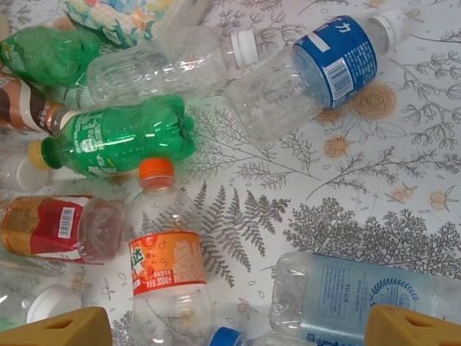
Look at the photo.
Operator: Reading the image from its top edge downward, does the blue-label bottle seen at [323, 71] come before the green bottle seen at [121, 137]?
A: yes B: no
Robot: A
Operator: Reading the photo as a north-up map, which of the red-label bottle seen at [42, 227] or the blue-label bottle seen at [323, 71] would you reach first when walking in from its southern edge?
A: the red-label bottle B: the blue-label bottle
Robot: A
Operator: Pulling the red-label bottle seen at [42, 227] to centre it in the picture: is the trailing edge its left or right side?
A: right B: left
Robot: B
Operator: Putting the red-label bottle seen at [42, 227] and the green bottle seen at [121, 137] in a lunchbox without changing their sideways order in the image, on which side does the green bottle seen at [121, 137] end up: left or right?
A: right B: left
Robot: A
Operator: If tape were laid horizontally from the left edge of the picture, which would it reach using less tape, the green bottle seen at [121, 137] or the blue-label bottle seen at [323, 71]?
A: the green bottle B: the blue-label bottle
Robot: A
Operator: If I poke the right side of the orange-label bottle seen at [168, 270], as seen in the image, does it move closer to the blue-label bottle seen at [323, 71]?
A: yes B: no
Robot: B
